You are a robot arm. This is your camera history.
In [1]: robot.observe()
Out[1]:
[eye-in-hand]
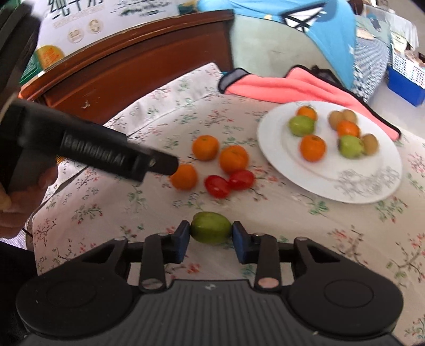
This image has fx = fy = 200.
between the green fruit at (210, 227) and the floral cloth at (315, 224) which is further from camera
The floral cloth

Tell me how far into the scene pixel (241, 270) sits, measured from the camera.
5.7 inches

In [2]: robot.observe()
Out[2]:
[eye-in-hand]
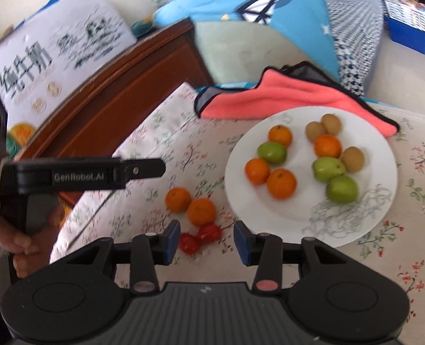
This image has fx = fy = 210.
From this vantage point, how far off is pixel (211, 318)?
1.7 inches

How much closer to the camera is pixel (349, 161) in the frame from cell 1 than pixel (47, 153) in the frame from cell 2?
3.9 inches

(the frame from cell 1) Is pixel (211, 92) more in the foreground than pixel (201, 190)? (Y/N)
N

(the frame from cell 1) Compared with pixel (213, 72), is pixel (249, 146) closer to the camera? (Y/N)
Y

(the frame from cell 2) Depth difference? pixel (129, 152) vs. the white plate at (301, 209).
7.3 inches

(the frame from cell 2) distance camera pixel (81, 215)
13.1 inches

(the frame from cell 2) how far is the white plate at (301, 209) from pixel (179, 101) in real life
13.3 inches

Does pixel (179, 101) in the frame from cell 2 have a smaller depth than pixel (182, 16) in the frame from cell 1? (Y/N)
N

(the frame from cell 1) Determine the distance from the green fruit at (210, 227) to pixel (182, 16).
15.8 inches

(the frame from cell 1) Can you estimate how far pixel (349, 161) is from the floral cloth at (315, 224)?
4.0 inches

